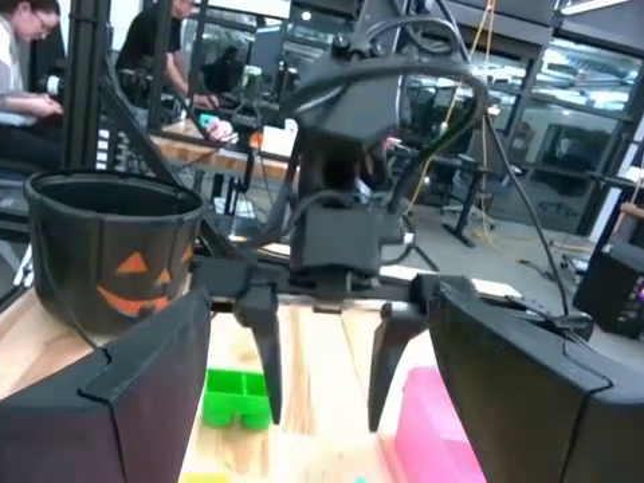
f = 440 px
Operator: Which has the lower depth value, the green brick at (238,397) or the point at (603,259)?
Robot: The green brick at (238,397)
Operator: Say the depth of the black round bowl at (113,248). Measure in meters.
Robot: About 0.363 meters
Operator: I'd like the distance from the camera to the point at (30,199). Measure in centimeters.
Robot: About 35.9 centimeters
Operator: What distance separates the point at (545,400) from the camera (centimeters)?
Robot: About 7.3 centimeters
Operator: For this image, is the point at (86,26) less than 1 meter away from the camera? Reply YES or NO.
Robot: YES
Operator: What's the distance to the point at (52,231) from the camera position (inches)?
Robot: About 14.0 inches
